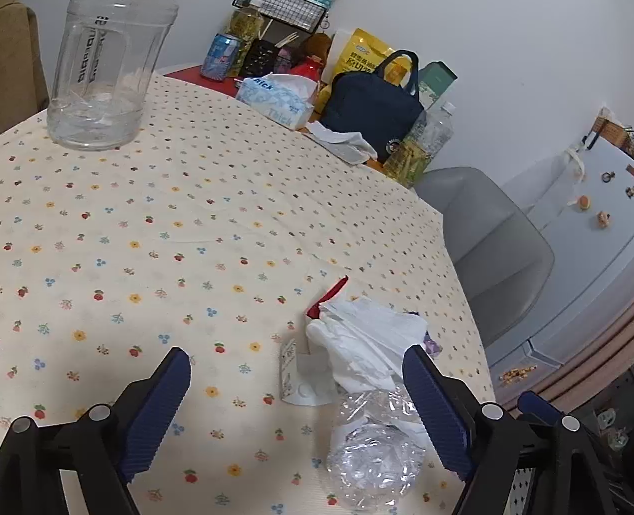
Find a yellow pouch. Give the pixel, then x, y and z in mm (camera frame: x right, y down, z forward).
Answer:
[360, 58], at (128, -545, 712)

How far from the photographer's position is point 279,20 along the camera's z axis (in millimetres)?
669

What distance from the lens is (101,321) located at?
5.99 inches

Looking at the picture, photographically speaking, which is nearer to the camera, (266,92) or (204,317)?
(204,317)

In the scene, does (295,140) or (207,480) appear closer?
(207,480)

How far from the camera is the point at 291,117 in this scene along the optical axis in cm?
52.8

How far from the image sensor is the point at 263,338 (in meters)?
0.21

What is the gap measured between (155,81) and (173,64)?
54.2cm

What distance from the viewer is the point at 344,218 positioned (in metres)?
0.40

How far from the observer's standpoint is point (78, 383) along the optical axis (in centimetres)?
12.0

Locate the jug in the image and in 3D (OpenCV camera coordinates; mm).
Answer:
(110, 63), at (-190, -188, 199)

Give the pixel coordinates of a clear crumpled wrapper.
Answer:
(370,458)

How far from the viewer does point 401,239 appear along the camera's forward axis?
46.1 cm

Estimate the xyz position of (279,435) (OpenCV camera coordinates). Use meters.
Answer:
(-0.022, 0.110, 0.167)

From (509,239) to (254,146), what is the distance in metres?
0.67

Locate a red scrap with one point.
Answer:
(330, 293)

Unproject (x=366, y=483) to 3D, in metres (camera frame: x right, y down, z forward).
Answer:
(0.034, 0.142, 0.155)

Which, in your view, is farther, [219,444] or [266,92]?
[266,92]

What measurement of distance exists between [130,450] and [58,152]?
309 millimetres

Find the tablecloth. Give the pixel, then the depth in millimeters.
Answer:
(95, 248), 182 millimeters

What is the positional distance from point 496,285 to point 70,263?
0.81 meters

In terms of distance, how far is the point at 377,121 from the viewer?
66.4cm
